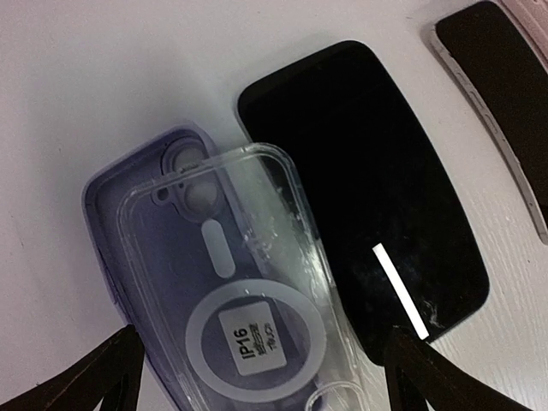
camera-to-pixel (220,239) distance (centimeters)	12.6
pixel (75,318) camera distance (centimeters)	13.6
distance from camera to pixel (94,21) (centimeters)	15.0
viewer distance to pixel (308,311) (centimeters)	12.1
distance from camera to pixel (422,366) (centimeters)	7.0
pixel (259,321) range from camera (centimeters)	12.2
